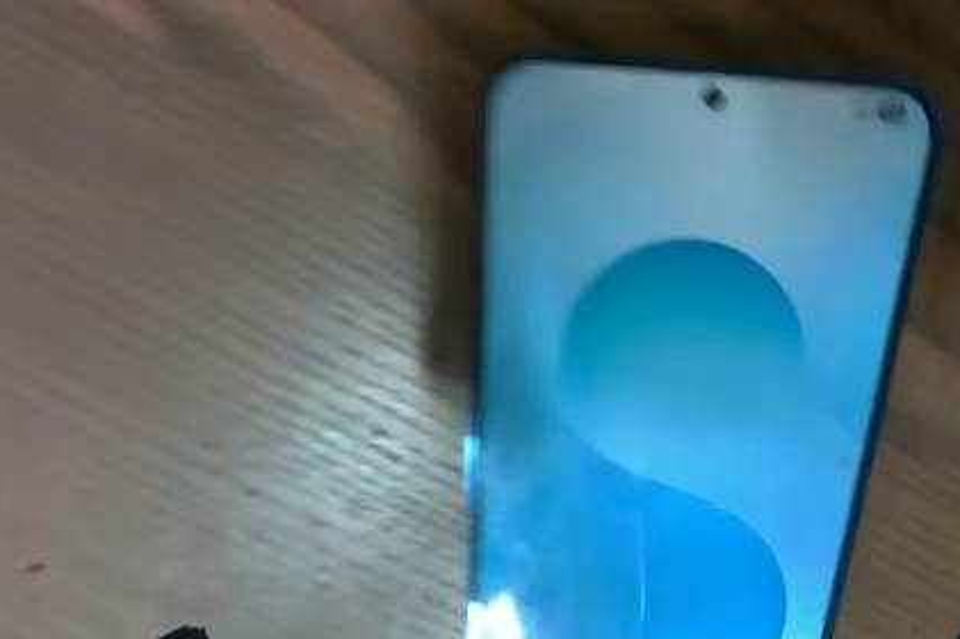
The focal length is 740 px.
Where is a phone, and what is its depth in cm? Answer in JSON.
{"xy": [703, 195], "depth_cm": 12.2}
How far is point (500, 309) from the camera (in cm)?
12.9
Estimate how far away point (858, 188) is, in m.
0.122
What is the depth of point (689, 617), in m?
0.151
